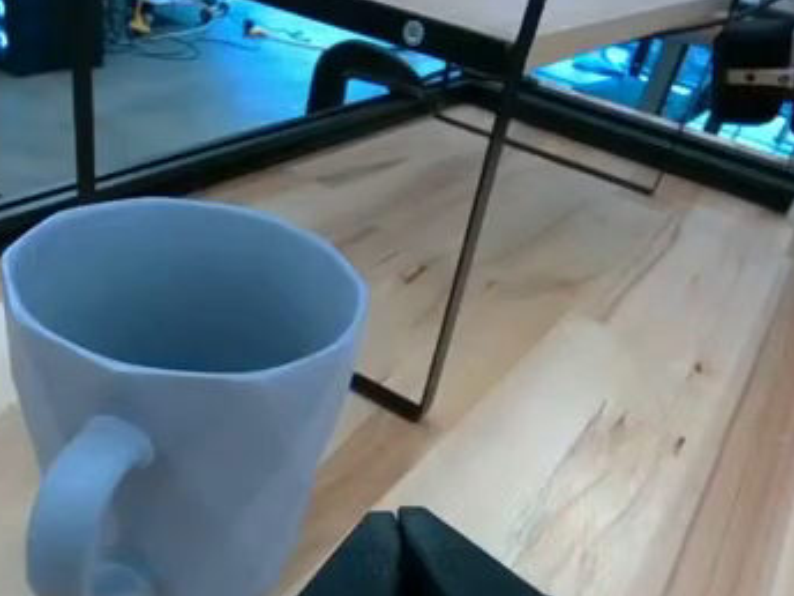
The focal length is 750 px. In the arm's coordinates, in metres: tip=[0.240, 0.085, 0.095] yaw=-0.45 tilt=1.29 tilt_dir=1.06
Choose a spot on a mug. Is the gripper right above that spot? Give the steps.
Mug: pixel (185, 308)
Going straight down, the gripper lands: below the picture
Gap right in the picture: about -0.045 m
Gap up in the picture: about 0.121 m
Picture right, in the arm's axes = (cos(yaw), sin(yaw)) = (cos(-0.45), sin(-0.45)) = (0.900, -0.435)
Picture up, in the arm's axes = (-sin(yaw), cos(yaw)) = (0.435, 0.900)
Move = gap right * picture right + gap up * picture up = -0.045 * (0.900, -0.435) + 0.121 * (0.435, 0.900) = (0.012, 0.128) m
Target = tip + move = (0.240, 0.085) + (0.012, 0.128) = (0.252, 0.213) m
Distance to move = sqrt(0.012^2 + 0.128^2) = 0.129 m
Lined up (within 0.02 m)? 0.129 >= 0.02, so no
